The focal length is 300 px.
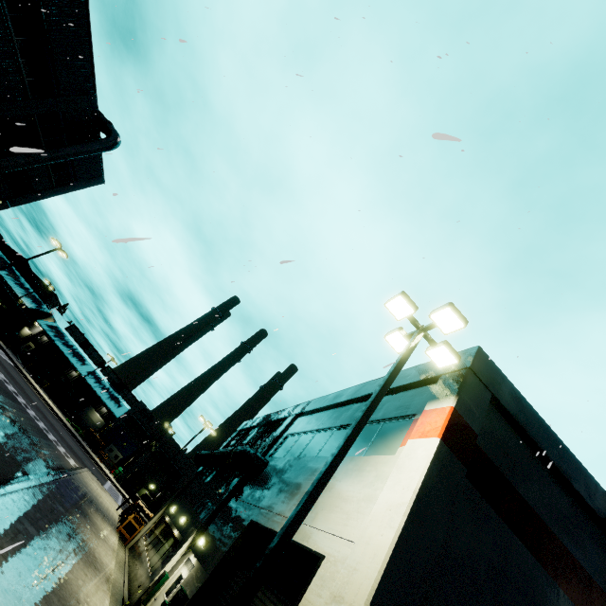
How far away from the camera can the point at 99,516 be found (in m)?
18.9

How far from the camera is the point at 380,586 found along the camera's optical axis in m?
5.00

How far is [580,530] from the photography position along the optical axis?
26.3ft

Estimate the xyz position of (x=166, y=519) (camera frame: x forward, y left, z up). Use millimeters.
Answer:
(19156, 8650, -13679)

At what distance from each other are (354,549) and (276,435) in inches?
439

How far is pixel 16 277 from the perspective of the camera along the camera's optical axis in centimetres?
5625

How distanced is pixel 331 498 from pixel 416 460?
2.91 m

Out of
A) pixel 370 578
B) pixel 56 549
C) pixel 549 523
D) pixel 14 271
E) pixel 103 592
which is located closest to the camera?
pixel 370 578

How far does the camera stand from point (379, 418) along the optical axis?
10.2 metres

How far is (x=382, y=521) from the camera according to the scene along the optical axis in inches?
236

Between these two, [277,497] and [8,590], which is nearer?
[8,590]

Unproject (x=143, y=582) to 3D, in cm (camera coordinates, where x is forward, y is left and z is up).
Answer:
(1292, 680, -1193)

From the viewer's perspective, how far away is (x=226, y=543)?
10.4 metres

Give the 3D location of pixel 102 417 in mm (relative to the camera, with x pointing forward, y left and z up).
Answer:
(60094, 39718, -22629)

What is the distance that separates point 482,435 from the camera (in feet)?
25.7

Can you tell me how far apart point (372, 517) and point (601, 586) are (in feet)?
21.9

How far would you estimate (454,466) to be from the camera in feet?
22.0

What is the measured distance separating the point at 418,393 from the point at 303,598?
5976mm

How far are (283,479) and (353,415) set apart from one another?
11.8 ft

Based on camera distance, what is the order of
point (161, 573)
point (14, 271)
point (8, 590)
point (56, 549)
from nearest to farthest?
point (8, 590) < point (56, 549) < point (161, 573) < point (14, 271)

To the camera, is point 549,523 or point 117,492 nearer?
point 549,523

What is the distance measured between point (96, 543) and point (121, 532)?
9.28 m

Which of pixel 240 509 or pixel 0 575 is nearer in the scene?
pixel 0 575
